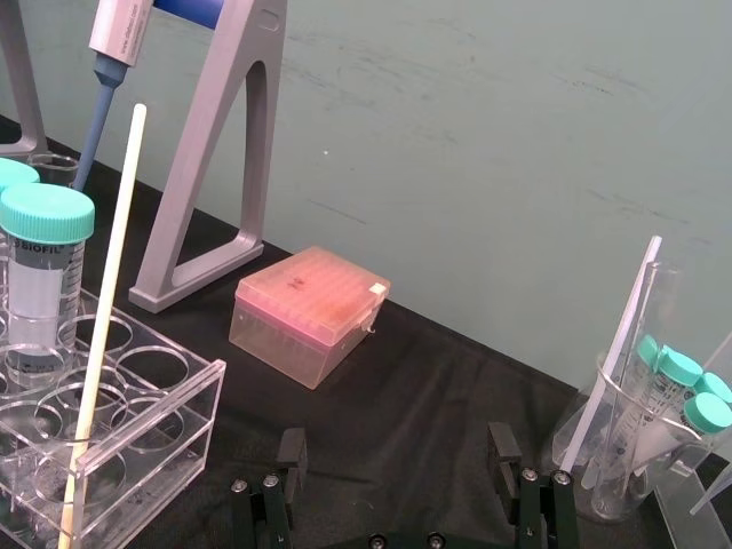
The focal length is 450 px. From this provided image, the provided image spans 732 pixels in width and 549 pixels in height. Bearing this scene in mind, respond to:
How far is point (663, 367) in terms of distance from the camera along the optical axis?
0.294m

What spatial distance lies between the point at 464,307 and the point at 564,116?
0.330 meters

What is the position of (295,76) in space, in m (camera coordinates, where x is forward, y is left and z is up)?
(0.728, 0.121, 0.334)

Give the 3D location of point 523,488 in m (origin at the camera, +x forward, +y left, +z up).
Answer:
(0.147, -0.050, -0.068)

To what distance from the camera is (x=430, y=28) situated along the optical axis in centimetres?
64.3

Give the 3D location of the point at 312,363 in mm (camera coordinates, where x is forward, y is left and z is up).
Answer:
(321, 41, -58)

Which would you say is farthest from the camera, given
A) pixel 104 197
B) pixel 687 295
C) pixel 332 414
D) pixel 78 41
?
pixel 78 41

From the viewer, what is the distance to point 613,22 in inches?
22.67

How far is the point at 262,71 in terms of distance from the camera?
1.146ft

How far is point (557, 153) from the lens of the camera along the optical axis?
645mm

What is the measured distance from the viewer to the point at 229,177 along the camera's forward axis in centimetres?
82.6

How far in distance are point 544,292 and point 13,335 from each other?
0.676 metres

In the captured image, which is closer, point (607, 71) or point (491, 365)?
point (491, 365)

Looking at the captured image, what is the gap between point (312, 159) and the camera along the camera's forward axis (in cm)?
76.7

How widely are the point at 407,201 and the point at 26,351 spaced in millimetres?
595

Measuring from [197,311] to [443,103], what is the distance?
1.607 ft

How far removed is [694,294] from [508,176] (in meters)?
0.321

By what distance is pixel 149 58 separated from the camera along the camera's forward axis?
806mm

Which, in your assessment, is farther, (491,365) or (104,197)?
(104,197)

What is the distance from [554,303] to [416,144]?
33.4cm

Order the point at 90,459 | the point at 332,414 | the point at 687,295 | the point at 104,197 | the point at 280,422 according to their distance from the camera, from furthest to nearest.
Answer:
the point at 687,295 > the point at 104,197 > the point at 332,414 > the point at 280,422 > the point at 90,459

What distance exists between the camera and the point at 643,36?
1.873ft

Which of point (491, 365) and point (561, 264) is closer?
point (491, 365)
